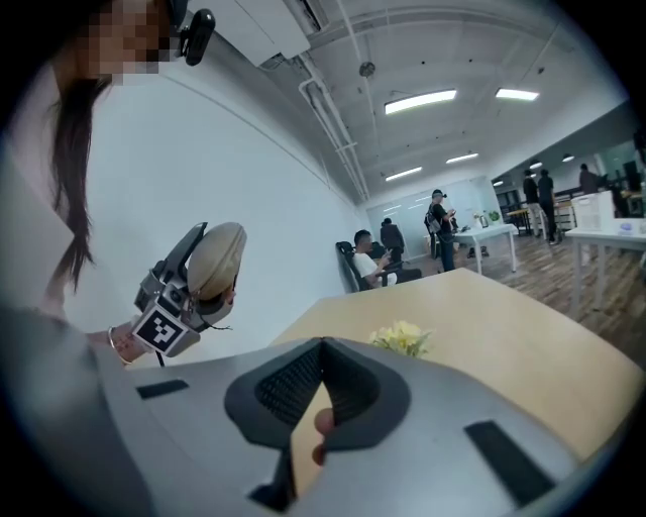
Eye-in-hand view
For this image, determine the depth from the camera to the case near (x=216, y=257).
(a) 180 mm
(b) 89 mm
a

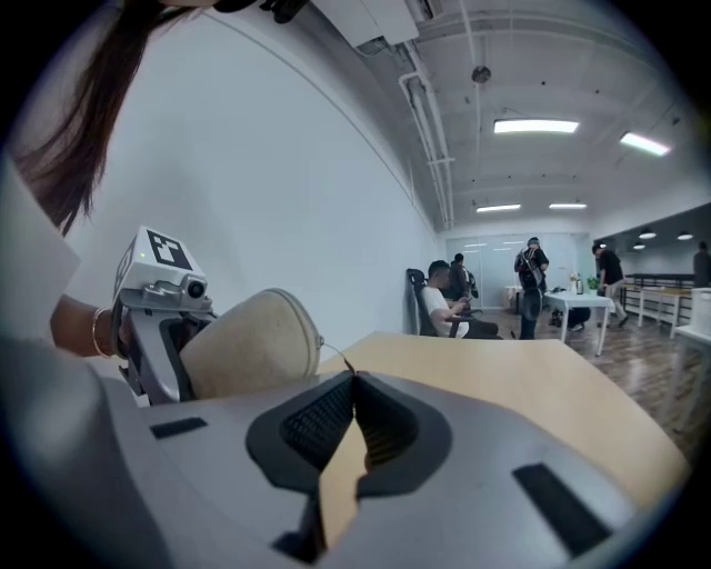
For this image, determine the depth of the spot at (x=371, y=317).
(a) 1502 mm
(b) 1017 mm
b

